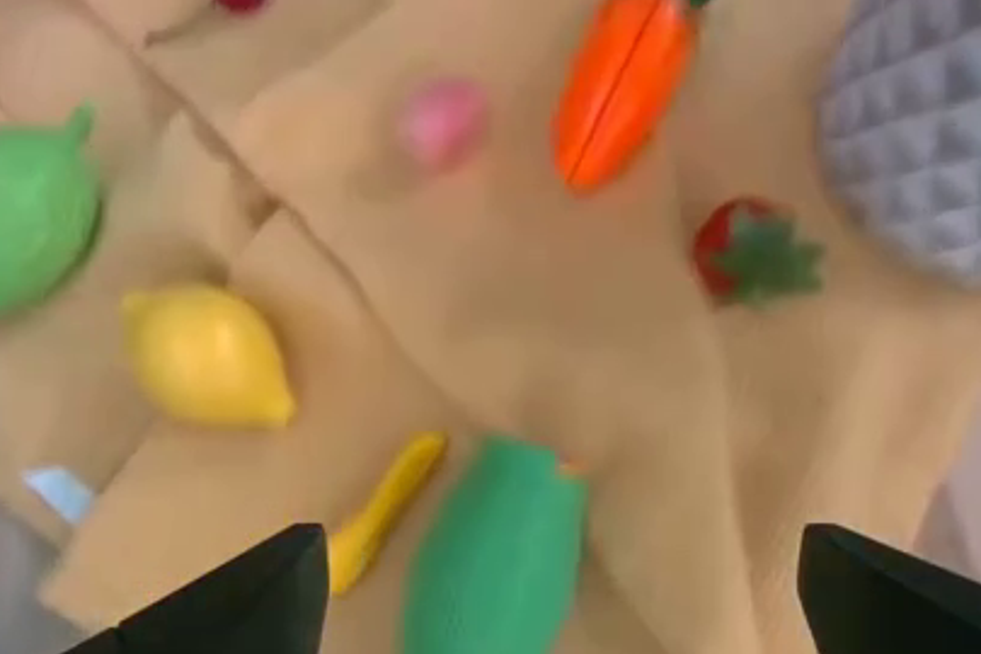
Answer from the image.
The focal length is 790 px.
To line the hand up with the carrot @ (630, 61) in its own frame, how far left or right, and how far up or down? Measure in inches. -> right by 1.1; up by 3.0
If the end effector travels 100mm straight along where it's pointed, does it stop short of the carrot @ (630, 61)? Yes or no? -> yes
